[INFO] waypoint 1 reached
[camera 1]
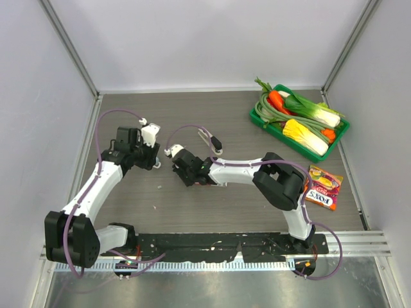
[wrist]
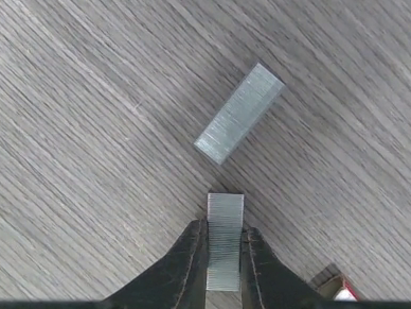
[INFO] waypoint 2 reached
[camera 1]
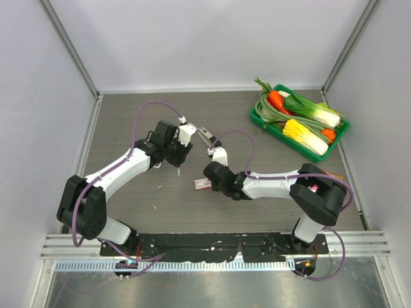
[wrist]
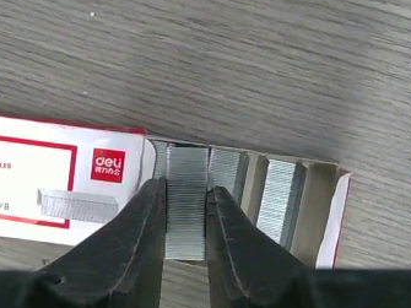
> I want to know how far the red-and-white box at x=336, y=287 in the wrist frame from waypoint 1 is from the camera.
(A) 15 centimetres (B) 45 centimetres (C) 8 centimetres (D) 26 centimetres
A
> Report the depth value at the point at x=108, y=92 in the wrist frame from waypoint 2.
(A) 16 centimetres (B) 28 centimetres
A
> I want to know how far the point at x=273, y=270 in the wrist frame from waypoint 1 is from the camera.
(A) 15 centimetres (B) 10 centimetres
B
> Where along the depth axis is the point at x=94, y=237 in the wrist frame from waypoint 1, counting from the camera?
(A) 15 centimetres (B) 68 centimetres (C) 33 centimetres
A
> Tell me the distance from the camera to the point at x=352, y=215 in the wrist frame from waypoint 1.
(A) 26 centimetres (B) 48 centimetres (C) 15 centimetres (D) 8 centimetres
C
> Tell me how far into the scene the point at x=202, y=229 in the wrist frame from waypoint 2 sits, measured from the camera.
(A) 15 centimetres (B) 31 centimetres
A
